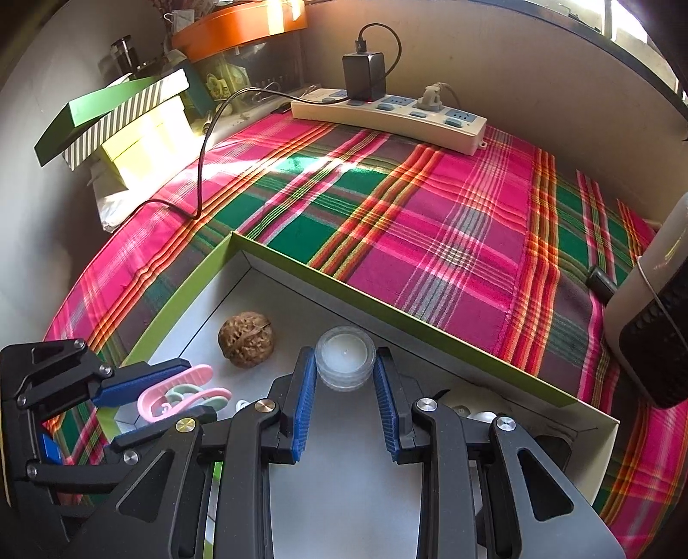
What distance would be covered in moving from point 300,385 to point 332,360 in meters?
0.027

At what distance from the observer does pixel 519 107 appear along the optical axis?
248 mm

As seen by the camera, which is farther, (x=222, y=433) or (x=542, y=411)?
(x=542, y=411)

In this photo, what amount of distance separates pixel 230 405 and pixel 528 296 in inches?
7.49

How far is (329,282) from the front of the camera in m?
0.123

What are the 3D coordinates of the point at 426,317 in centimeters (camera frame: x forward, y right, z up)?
(14.1, 4.7, -1.6)

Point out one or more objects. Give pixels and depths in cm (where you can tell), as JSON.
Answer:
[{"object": "small clear round jar", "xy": [345, 357]}, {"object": "power strip", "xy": [387, 116], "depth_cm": 24.6}, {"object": "plaid cloth", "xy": [430, 224], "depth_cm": 17.8}]

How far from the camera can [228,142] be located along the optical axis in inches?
11.94

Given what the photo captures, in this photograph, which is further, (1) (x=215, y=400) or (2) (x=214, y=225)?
(2) (x=214, y=225)

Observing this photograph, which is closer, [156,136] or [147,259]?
[147,259]

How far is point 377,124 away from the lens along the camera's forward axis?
261mm

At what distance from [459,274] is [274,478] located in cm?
15.7

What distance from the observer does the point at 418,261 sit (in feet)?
0.531

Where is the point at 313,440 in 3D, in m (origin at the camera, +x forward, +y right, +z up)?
(0.113, -0.014, -0.074)

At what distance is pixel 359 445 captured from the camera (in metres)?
0.110

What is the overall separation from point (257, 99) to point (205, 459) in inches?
20.60

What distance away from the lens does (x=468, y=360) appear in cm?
10.2

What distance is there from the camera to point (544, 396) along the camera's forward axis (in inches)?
3.23
